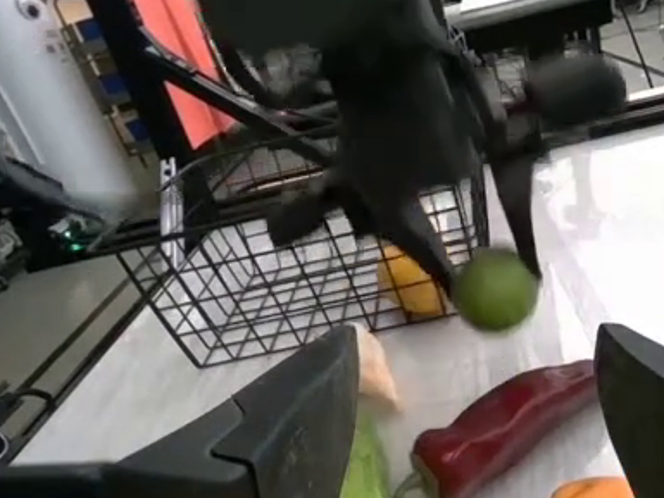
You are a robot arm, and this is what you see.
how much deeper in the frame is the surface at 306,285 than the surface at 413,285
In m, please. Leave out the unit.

0.13

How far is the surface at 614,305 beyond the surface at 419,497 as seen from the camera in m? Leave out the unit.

0.08

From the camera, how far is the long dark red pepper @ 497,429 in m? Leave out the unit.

0.26

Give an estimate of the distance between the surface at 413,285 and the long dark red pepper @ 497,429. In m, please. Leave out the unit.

0.16

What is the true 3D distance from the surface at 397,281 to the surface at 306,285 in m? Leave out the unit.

0.14

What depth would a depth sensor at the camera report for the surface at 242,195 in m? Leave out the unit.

0.82

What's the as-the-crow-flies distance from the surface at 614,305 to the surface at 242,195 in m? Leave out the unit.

0.57

